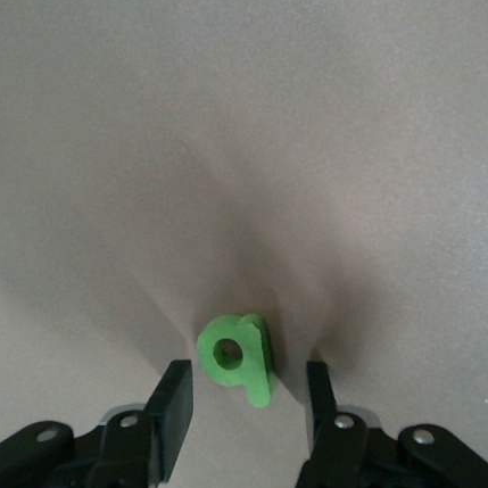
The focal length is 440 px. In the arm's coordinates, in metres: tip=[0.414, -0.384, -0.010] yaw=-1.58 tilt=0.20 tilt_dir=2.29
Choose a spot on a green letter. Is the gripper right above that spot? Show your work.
Green letter: pixel (238, 356)
Where the gripper would land: (246, 402)
Gap right in the picture ≈ -0.001 m
Gap up in the picture ≈ 0.022 m
Picture right, in the arm's axes = (cos(yaw), sin(yaw)) = (cos(-1.58), sin(-1.58)) = (-0.009, -1.000)
Picture up, in the arm's axes = (-sin(yaw), cos(yaw)) = (1.000, -0.009)
Move = gap right × picture right + gap up × picture up = -0.001 × (-0.009, -1.000) + 0.022 × (1.000, -0.009) = (0.022, 0.001) m
Target = tip + move = (0.414, -0.384) + (0.022, 0.001) = (0.436, -0.383) m
Distance to move = √(0.022² + 0.001²) = 0.022 m
Lined up (within 0.02 m)? 0.022 ≥ 0.02, so no
